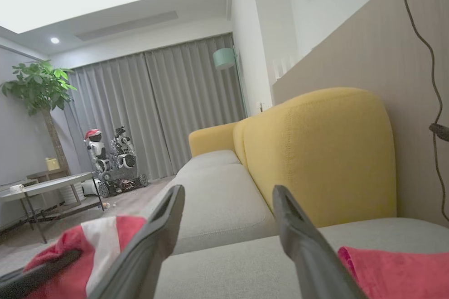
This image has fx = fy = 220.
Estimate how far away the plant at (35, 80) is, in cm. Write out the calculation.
Real size ≈ 59.2 cm
Edges: (32, 61), (41, 108)
Size in the image = √((41 - 32)² + (108 - 61)²) = 48 px
Depth = focal length × real size / size in the image = 220 × 59.2 / 48 = 271.3 cm
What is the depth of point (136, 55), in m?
3.542
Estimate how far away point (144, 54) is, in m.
3.543
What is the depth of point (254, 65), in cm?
226.6
